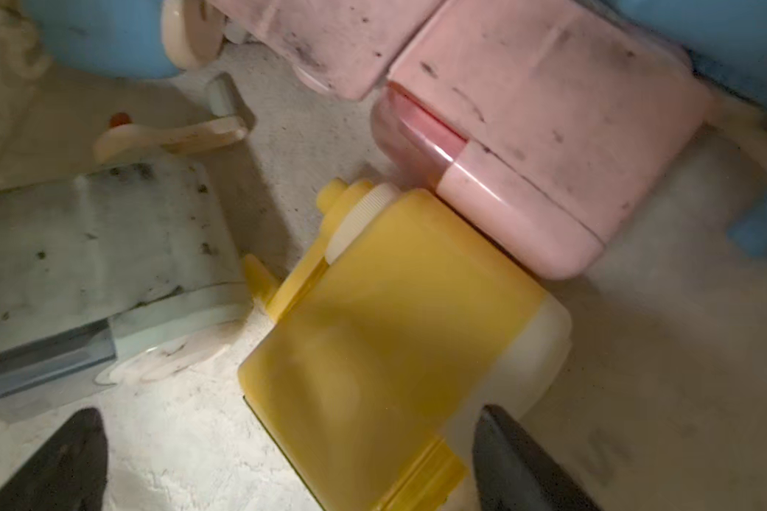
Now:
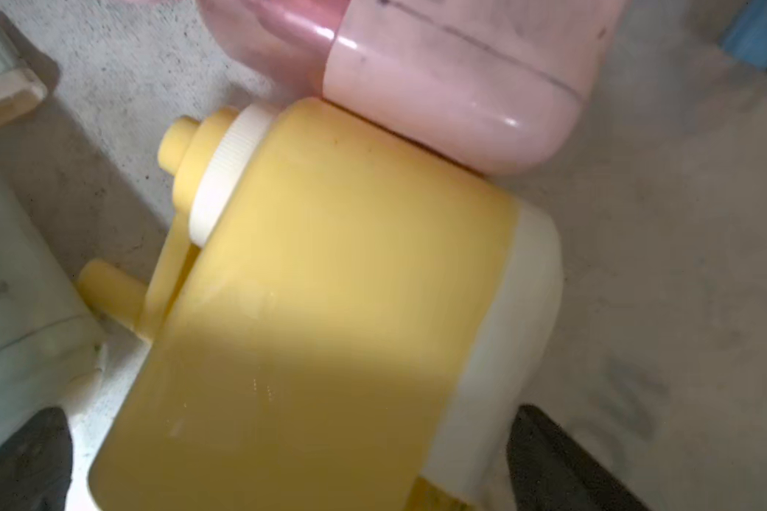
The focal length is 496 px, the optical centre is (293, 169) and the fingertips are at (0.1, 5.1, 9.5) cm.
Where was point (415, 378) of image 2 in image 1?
[446, 376]
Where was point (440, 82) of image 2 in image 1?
[512, 207]
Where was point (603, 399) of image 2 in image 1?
[582, 454]
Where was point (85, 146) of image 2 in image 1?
[259, 176]
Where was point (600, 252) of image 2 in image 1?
[610, 354]
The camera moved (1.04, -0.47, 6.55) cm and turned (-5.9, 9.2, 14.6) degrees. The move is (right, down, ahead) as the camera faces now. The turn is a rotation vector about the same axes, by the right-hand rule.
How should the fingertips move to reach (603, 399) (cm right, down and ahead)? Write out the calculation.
Same point in image 1: (582, 454)
Lens distortion: small, but non-square pixels can throw off triangulation
Estimated depth ~ 12.2 cm
Right of the camera ~ 7.7 cm
Down from the camera ~ 5.3 cm
Offset = (right, down, depth) - fingertips = (7.7, 5.3, 12.2) - (0.1, 5.1, 9.5) = (7.6, 0.2, 2.7) cm
If I closed now, would that point be between the fingertips? no
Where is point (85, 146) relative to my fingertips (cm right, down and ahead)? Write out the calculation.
Same point in image 1: (259, 176)
Lens distortion: small
Corrected for the turn = (259, 176) rotated by (5.9, -9.2, -14.6) degrees = (174, 144)
Parallax in x = 174 - 85 = 89 px
Pixels from centre = 174 - 293 = -119 px
Depth = (focal length * move right - pixels from centre * move ahead) / parallax = (496 * 1.04 - (-119) * 6.55) / 89 = (515.84 - (-779.45)) / 89 = 1295.29 / 89 = 14.6 cm
Right of the camera = (x - centre x) * depth / focal length = (85 - 293) * 14.6 / 496 = -6.1 cm
Down from the camera = (y - centre y) * depth / focal length = (146 - 169) * 14.6 / 496 = -0.7 cm
Offset = (right, down, depth) - fingertips = (-6.1, -0.7, 14.6) - (0.1, 5.1, 9.5) = (-6.2, -5.8, 5.1) cm
If I closed now, would that point be between the fingertips? no
